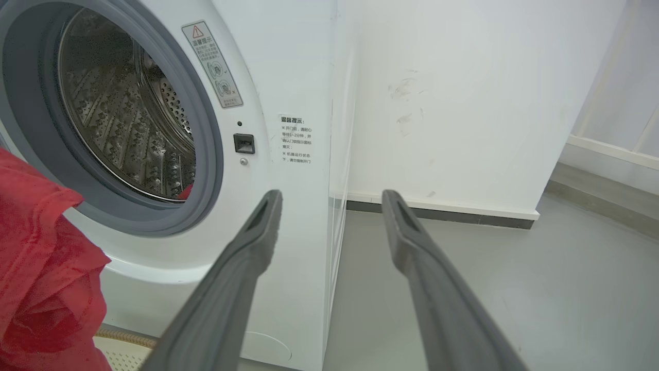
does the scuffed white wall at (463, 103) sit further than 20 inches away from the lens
yes

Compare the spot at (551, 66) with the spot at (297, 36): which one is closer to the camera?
spot at (297, 36)

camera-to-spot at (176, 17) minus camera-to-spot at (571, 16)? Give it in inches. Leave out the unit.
-14.4

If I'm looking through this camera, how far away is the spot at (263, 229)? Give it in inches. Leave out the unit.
3.4

